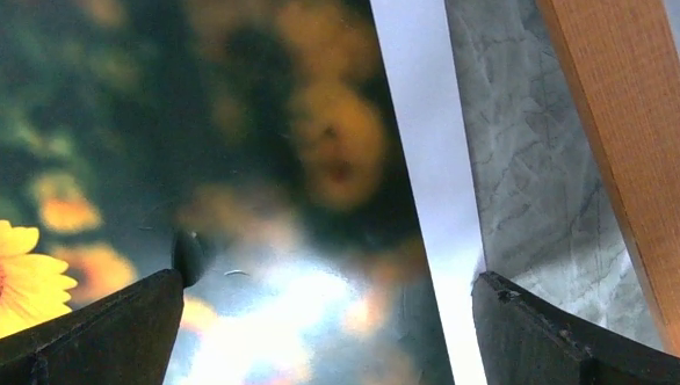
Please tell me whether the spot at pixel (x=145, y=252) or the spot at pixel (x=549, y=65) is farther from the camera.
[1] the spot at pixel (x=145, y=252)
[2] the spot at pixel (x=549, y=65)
[1]
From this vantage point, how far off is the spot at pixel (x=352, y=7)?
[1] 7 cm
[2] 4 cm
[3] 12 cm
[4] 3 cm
[3]
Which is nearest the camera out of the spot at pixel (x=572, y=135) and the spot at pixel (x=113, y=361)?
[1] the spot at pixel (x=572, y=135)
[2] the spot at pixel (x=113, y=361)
[2]
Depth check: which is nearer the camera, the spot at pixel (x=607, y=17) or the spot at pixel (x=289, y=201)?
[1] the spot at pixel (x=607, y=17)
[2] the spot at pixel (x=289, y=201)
[1]
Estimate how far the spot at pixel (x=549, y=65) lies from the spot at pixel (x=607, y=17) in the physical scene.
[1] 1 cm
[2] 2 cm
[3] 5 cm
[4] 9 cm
[2]
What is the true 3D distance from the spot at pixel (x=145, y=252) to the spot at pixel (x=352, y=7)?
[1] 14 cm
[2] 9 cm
[2]
